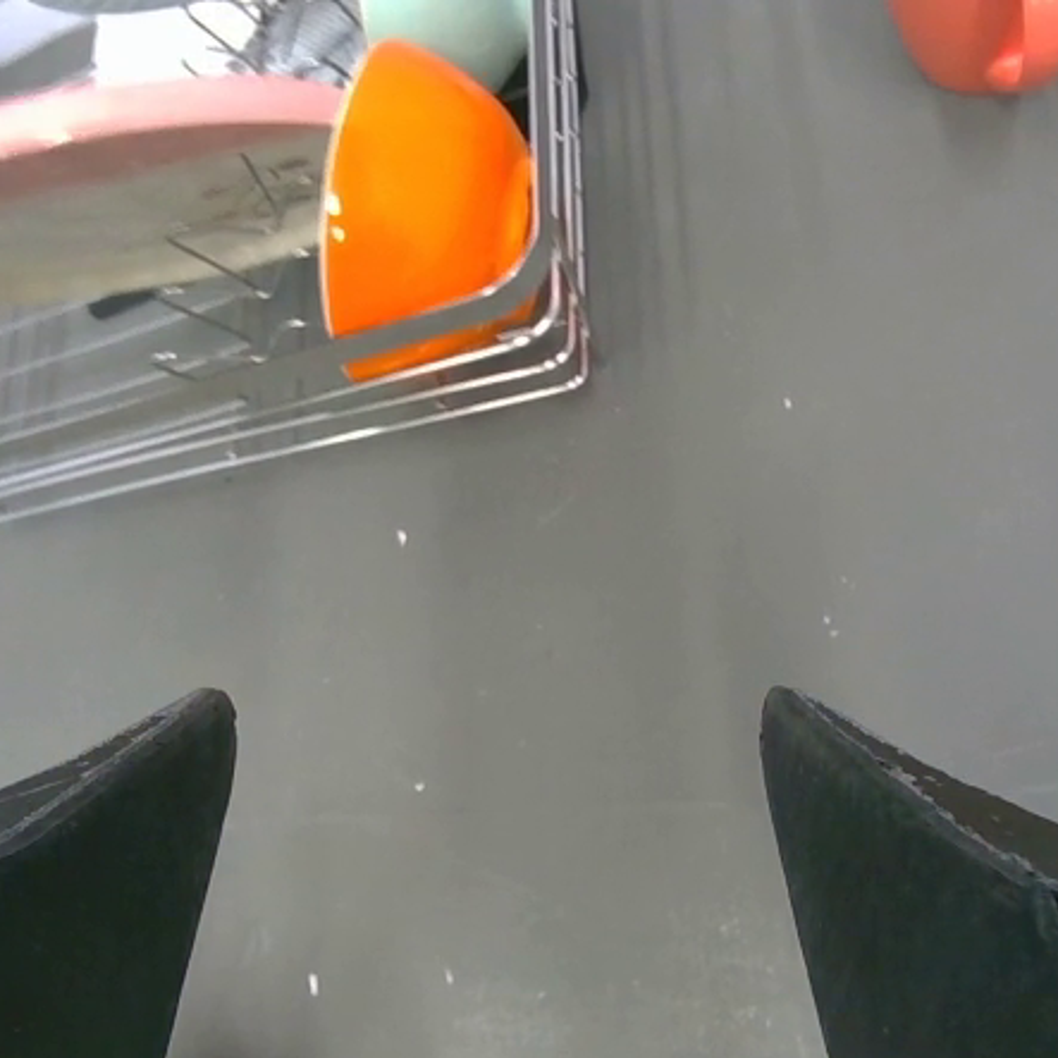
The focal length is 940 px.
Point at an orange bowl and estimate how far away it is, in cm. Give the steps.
Position in the image: (428, 177)
Edge pixels: (426, 51), (426, 311)
Span in pixels = 311 - 51 = 260 px
Physical span ~ 8.6 cm
Distance from the camera = focal length * physical span / span in pixels = 940 * 8.6 / 260 = 31.1 cm
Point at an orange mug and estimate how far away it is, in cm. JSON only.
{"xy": [975, 46], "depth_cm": 31.4}
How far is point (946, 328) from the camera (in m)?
0.332
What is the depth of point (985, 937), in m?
0.079
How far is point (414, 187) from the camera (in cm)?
28.9
